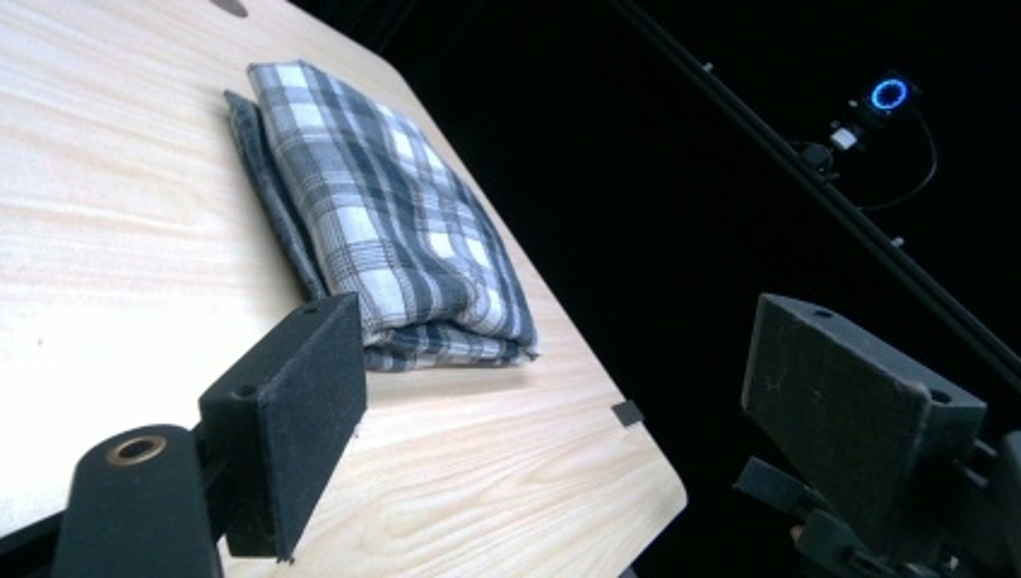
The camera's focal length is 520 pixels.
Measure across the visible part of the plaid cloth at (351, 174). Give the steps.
Physical size ≈ 21.6 cm
Opposite edges: (285, 62), (464, 365)
Size in pixels = sqrt((464 - 285)^2 + (365 - 62)^2) = 352 px
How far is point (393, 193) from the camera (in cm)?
29.1
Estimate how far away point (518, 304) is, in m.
0.34
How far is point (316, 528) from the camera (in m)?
0.18
